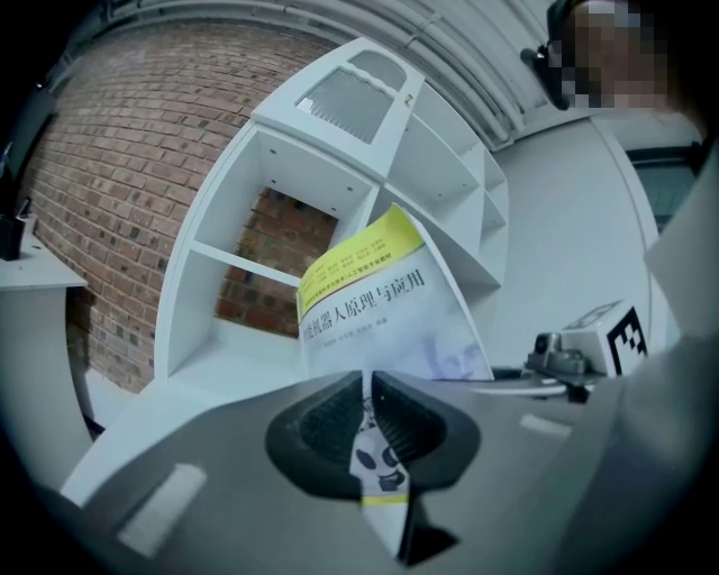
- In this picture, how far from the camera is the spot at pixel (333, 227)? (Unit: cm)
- 59.5 centimeters, roughly.
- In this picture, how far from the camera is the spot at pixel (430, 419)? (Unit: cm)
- 5.3 centimeters, roughly.
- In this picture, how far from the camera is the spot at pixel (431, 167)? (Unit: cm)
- 55.4 centimeters, roughly.
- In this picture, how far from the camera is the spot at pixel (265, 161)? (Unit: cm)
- 30.5 centimeters, roughly.
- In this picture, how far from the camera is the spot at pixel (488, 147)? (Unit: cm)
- 101.6 centimeters, roughly.
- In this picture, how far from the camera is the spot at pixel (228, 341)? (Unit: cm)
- 38.2 centimeters, roughly.
